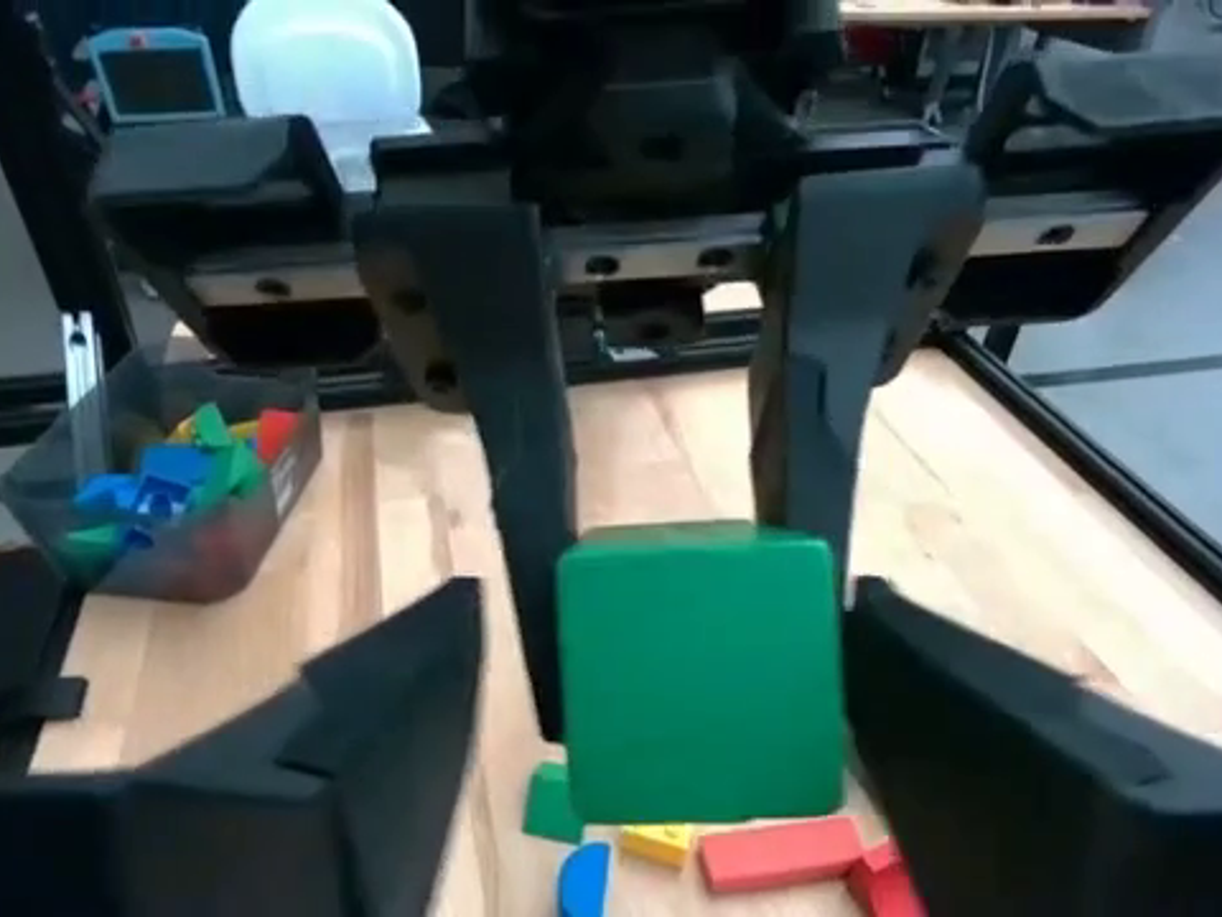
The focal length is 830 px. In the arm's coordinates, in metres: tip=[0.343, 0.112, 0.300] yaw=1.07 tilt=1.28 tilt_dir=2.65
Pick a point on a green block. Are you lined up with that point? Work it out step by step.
Green block: pixel (698, 599)
Spot straight below the gripper: (668, 605)
Offset right in the picture ≈ 0.003 m
Offset up in the picture ≈ -0.013 m
Picture right, in the arm's axes = (cos(yaw), sin(yaw)) = (cos(1.07), sin(1.07)) = (0.480, 0.877)
Picture up, in the arm's axes = (-sin(yaw), cos(yaw)) = (-0.877, 0.480)
Move = offset right * picture right + offset up * picture up = 0.003 * (0.480, 0.877) + (-0.013) * (-0.877, 0.480) = (0.013, -0.004) m
New position = tip + move = (0.343, 0.112) + (0.013, -0.004) = (0.356, 0.108) m
Length of the move = sqrt(0.013^2 + (-0.004)^2) = 0.014 m
Lined up (within 0.02 m)? 0.014 < 0.02, so yes
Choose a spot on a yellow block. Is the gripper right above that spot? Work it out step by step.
Yellow block: pixel (660, 849)
Spot straight below the gripper: (668, 605)
Offset right in the picture ≈ 0.010 m
Offset up in the picture ≈ 0.126 m (measured parallel to the ground, though from here the point appears below the landing spot)
Picture right, in the arm's axes = (cos(yaw), sin(yaw)) = (cos(1.07), sin(1.07)) = (0.480, 0.877)
Picture up, in the arm's axes = (-sin(yaw), cos(yaw)) = (-0.877, 0.480)
Move = offset right * picture right + offset up * picture up = 0.010 * (0.480, 0.877) + 0.126 * (-0.877, 0.480) = (-0.106, 0.069) m
New position = tip + move = (0.343, 0.112) + (-0.106, 0.069) = (0.237, 0.181) m
Length of the move = sqrt((-0.106)^2 + 0.069^2) = 0.126 m
Lined up (within 0.02 m)? 0.126 >= 0.02, so no
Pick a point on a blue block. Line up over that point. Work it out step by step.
Blue block: pixel (586, 869)
Spot straight below the gripper: (668, 605)
Offset right in the picture ≈ -0.025 m
Offset up in the picture ≈ 0.110 m (measured parallel to the ground, though from here the point appears below the landing spot)
Picture right, in the arm's axes = (cos(yaw), sin(yaw)) = (cos(1.07), sin(1.07)) = (0.480, 0.877)
Picture up, in the arm's axes = (-sin(yaw), cos(yaw)) = (-0.877, 0.480)
Move = offset right * picture right + offset up * picture up = -0.025 * (0.480, 0.877) + 0.110 * (-0.877, 0.480) = (-0.108, 0.031) m
New position = tip + move = (0.343, 0.112) + (-0.108, 0.031) = (0.235, 0.143) m
Length of the move = sqrt((-0.108)^2 + 0.031^2) = 0.112 m
Lined up before the move (within 0.02 m)? 0.112 >= 0.02, so no
